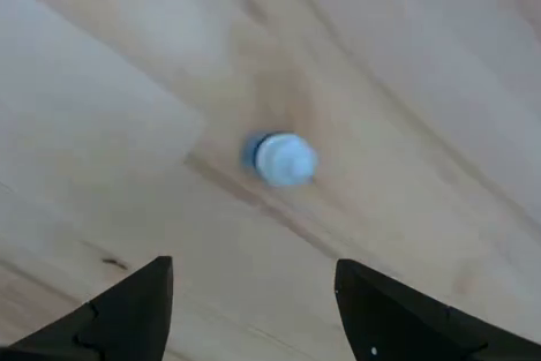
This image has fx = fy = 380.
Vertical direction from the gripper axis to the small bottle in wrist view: up
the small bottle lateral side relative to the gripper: right
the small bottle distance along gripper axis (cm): 5
